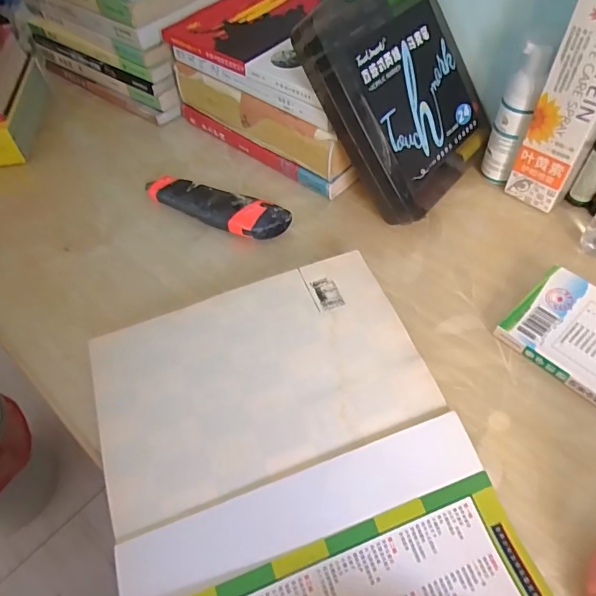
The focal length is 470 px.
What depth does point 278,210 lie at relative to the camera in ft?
1.32

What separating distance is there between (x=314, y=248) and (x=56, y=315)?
21.7 centimetres

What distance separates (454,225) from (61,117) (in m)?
0.47

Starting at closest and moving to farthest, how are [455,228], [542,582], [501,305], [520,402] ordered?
1. [542,582]
2. [520,402]
3. [501,305]
4. [455,228]

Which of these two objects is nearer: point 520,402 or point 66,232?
point 520,402

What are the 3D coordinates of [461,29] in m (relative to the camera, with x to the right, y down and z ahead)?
(0.143, -0.234, 0.405)

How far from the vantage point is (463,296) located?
0.36m

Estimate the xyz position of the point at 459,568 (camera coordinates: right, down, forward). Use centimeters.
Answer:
(8.8, 14.6, 25.2)

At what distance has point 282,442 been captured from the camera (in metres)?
0.28

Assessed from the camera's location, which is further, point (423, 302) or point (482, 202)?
point (482, 202)

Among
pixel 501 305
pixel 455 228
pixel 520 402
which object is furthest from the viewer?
pixel 455 228

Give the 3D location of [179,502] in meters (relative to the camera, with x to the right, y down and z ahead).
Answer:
(-0.067, 0.115, 0.261)

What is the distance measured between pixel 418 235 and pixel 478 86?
0.15 m

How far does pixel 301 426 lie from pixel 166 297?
16.2cm

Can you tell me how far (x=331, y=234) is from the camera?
1.368 ft

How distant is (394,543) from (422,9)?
0.40 m

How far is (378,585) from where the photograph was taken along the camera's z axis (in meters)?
0.24

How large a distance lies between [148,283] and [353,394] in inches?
7.67

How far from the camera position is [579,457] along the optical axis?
28.7 centimetres

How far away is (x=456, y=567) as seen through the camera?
251mm

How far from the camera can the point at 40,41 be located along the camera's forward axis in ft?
1.87

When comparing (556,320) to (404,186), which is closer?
(556,320)

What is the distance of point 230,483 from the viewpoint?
264mm
